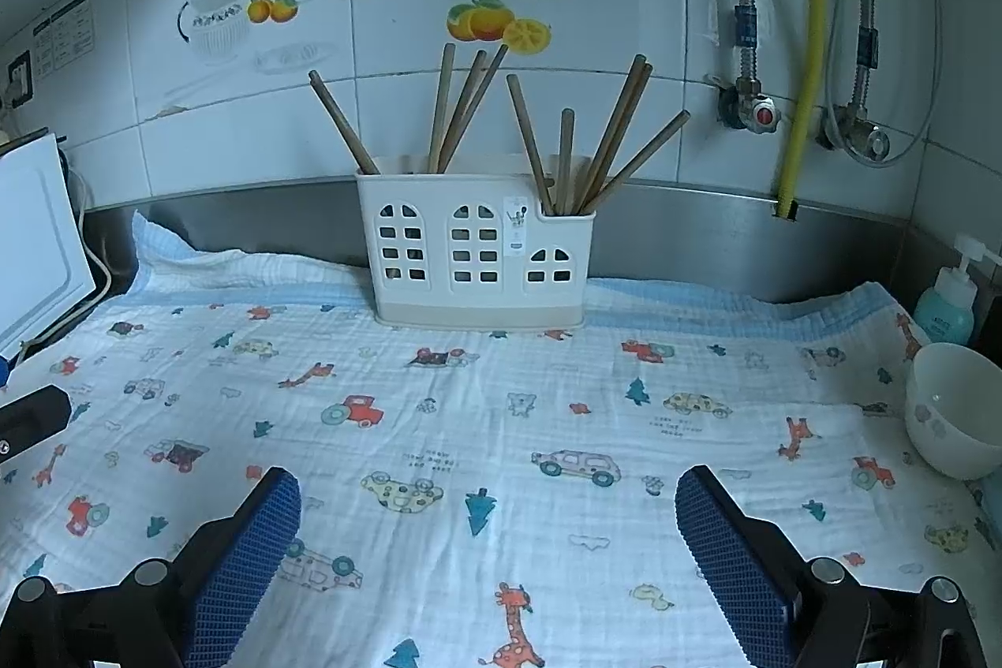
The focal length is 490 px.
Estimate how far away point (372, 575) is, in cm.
22.9
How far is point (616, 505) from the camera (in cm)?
26.5
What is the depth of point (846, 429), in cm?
29.4
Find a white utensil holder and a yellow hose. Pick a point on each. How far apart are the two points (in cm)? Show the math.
White utensil holder: pixel (461, 248), depth ≈ 38.9 cm
Yellow hose: pixel (812, 59), depth ≈ 32.9 cm
Difference across the image ≈ 38.5 cm
Depth difference = 38.9 - 32.9 = 6.0 cm
Total distance = √(difference across the image² + depth difference²) = √(38.5² + 6.0²) = 39.0 cm
